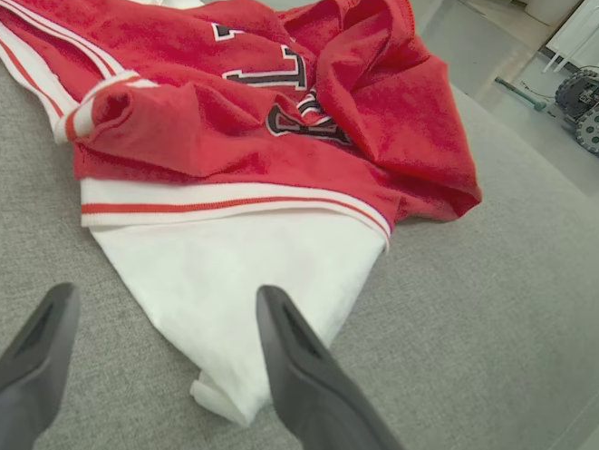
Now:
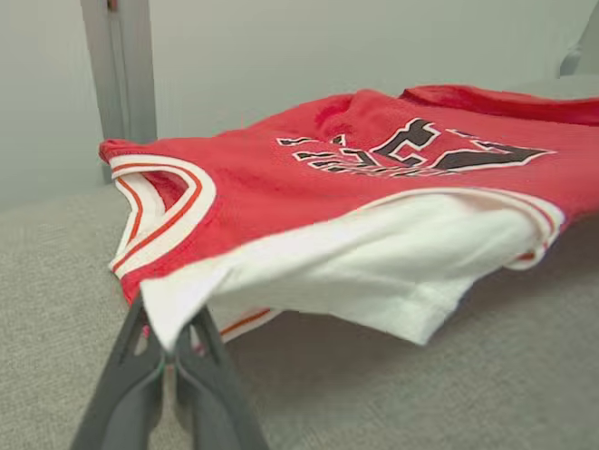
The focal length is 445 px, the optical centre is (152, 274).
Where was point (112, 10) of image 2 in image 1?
out of view
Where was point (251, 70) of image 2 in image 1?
out of view
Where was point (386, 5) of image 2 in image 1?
out of view
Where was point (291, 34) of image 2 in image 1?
out of view
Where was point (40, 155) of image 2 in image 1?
out of view
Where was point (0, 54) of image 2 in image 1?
out of view
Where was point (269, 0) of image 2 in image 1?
out of view
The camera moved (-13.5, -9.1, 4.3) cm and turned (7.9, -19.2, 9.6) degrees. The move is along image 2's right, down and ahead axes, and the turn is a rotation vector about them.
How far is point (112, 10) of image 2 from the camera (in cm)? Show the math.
Same point in image 1: out of view, so can't triangulate
Estimated depth ≈ 53.8 cm
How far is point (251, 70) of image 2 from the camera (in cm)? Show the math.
Same point in image 1: out of view, so can't triangulate
Estimated depth ≈ 64.0 cm
